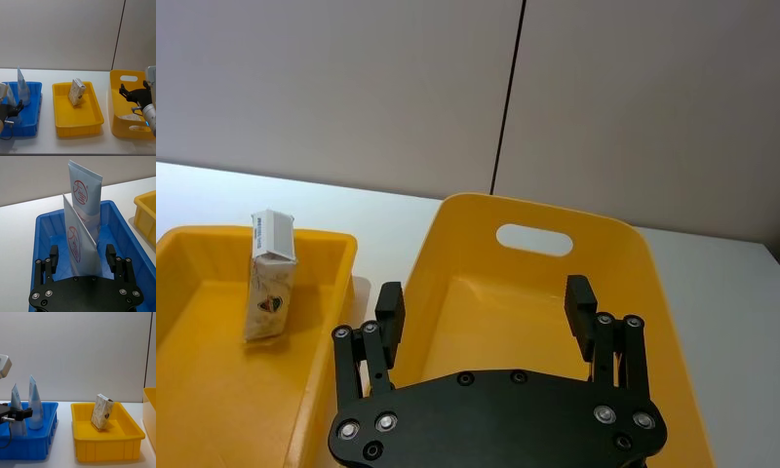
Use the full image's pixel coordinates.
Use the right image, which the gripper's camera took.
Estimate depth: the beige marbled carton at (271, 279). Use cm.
Maybe 31.8cm.
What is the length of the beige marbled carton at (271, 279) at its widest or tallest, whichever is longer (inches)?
I make the beige marbled carton at (271, 279) about 4.8in.
